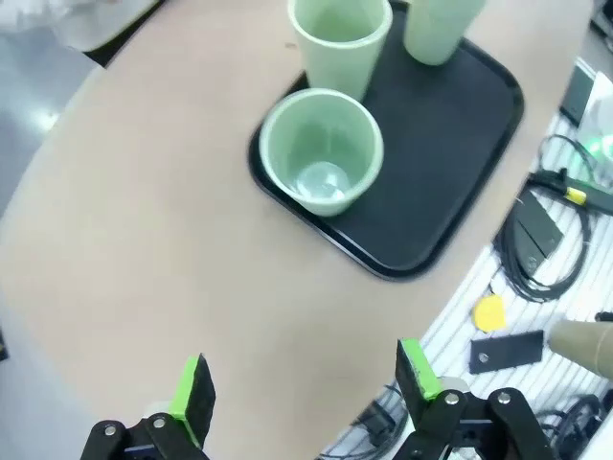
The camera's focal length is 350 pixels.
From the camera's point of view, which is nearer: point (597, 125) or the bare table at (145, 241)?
It's the bare table at (145, 241).
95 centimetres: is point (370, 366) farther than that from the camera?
Nope
